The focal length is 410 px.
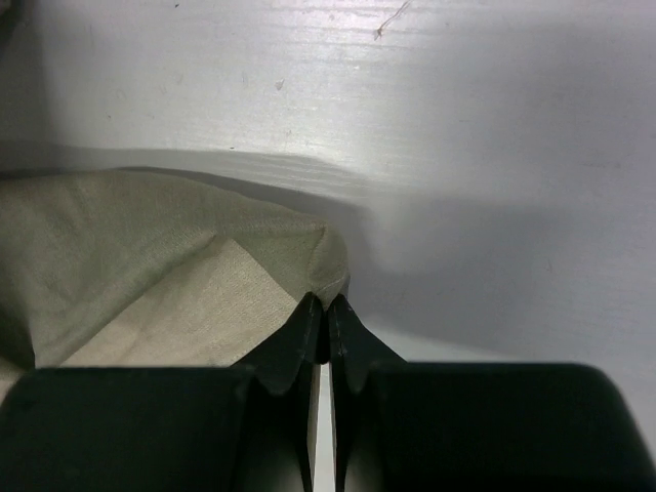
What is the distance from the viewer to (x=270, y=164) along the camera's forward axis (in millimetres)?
141

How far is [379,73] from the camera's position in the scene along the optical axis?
121mm

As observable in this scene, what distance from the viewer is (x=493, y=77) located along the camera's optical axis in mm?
114

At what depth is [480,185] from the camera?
127mm

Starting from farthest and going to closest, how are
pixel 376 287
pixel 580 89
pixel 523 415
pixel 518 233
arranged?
pixel 376 287 → pixel 518 233 → pixel 580 89 → pixel 523 415

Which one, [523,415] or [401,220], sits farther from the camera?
[401,220]

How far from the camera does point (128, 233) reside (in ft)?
0.45

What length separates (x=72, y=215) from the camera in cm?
14.5

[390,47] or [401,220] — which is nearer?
[390,47]

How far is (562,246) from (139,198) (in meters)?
0.14

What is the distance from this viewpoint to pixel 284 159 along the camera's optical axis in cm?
13.9

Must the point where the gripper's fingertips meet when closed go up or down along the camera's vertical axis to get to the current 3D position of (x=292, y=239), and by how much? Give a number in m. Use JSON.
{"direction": "up", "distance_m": 0.023}

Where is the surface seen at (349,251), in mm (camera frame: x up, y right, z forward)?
(-3, 9, 147)

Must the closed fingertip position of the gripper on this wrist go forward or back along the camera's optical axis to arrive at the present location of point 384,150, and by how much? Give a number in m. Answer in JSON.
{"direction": "back", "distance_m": 0.019}

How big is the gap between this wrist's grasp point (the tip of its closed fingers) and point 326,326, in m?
0.04

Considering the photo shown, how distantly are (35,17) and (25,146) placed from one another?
5.0cm

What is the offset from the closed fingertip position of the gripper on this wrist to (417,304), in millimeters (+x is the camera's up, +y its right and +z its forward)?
(-2, 34, 1)

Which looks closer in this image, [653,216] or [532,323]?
[653,216]

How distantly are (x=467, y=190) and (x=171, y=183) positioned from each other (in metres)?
0.10

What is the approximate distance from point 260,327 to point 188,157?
0.230ft

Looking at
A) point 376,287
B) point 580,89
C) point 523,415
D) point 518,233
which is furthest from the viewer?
point 376,287

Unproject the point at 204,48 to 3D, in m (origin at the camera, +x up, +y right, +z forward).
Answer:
(0.064, -0.039, 0.130)

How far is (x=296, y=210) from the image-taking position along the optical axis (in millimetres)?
146

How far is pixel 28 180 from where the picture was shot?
153 millimetres

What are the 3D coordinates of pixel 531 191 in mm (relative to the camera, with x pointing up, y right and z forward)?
(16, 64, 124)

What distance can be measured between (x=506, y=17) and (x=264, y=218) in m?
0.09

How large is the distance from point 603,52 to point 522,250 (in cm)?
6.0
